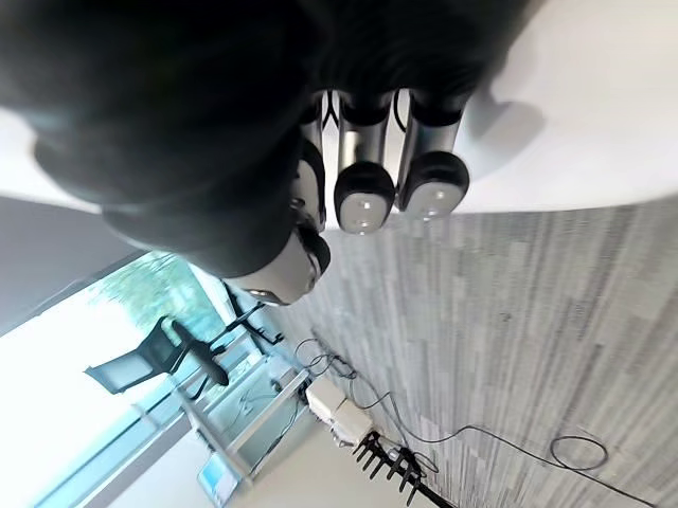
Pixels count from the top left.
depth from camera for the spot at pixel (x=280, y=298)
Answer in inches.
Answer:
4.9
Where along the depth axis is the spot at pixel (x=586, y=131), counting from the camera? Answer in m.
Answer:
0.117
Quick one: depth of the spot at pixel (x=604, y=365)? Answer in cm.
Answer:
77.6
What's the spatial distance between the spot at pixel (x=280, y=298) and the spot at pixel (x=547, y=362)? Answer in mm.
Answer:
1029
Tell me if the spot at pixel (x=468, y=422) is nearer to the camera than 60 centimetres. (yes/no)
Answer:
no
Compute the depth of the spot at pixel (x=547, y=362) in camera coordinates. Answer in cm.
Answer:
89.7
